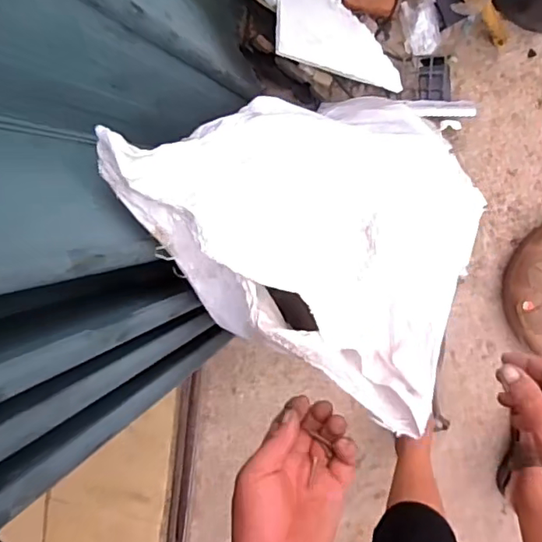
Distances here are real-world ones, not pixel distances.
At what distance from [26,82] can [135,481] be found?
99.0cm

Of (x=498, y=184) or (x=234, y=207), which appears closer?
(x=234, y=207)

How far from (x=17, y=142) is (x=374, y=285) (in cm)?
37.9

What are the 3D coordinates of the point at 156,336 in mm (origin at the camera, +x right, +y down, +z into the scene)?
(-120, 69, 599)

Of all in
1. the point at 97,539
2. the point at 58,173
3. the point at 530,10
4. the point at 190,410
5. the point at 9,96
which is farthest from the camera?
the point at 97,539

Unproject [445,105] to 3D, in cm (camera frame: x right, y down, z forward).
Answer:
(33.7, -32.1, 101.0)

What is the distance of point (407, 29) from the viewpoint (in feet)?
3.36

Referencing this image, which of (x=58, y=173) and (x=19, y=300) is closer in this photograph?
(x=58, y=173)

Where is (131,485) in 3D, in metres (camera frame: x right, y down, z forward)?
(-0.306, 0.476, 1.278)

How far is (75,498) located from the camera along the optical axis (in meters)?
1.33

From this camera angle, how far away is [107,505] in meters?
1.34

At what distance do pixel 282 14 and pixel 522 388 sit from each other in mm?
778

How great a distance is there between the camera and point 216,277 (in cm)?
61.6

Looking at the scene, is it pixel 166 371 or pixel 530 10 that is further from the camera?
pixel 530 10

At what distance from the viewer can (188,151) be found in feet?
1.86

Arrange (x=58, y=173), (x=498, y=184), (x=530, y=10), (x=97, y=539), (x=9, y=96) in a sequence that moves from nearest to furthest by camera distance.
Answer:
(x=9, y=96)
(x=58, y=173)
(x=530, y=10)
(x=498, y=184)
(x=97, y=539)

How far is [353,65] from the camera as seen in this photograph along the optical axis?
3.329 ft

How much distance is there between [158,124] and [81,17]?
25.7 cm

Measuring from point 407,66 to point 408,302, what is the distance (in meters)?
0.67

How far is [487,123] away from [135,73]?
72.6 centimetres

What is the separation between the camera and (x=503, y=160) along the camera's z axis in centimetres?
105.3

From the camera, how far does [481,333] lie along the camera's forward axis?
43.41 inches

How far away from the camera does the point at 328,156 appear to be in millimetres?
594
